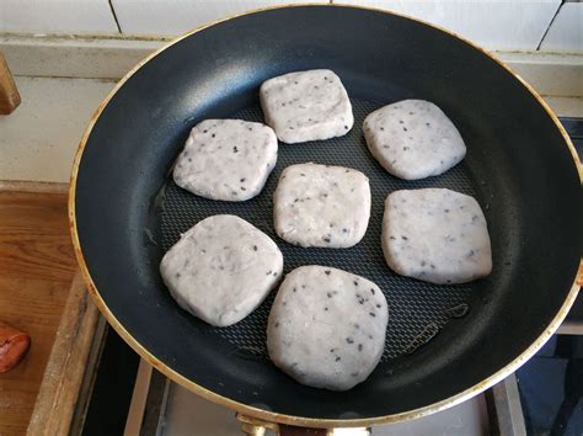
Point (x=194, y=229) is how far from the camera? Use centimetres. Reply in plain English. In camera coordinates, point (x=194, y=229) has a depth of 50.2 cm.
What's the camera depth reading for the white rice cake located at (x=327, y=327)? Use centimetres. Reply in plain English. Looking through the camera, the white rice cake located at (x=327, y=327) is about 46.5 cm away.
Would you say point (x=89, y=24) lies more than 140 cm from where the camera is? no
Using depth, how far is point (x=89, y=24) from the white rice cake located at (x=327, y=327)? Use centimetres. Reply in plain English. Going straight from point (x=89, y=24) to the white rice cake located at (x=327, y=327) covers 30.6 cm.
Find the distance between point (x=180, y=63) and the camera. Use centimetres. Reply in plain English. The estimated depth of point (x=180, y=63) from the camera is 54.2 cm.
